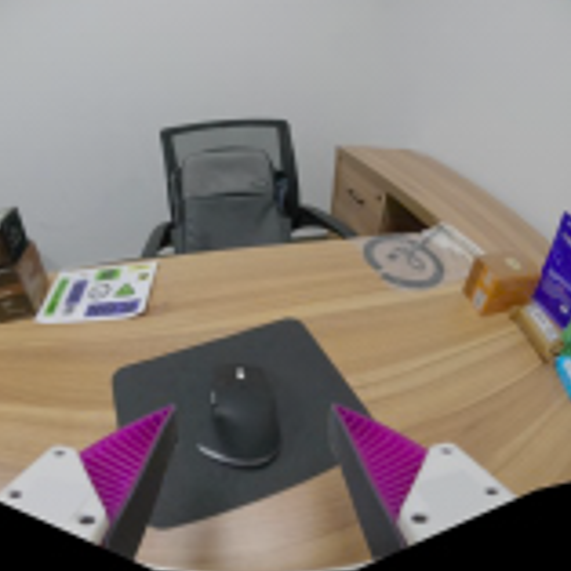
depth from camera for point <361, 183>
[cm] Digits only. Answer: 112.9
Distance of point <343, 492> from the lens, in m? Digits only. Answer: 0.251
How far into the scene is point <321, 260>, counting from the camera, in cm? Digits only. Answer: 55.6
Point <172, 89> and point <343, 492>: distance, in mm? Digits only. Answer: 1602
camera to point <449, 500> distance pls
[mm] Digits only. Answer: 68
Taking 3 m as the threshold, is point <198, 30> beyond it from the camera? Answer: No.
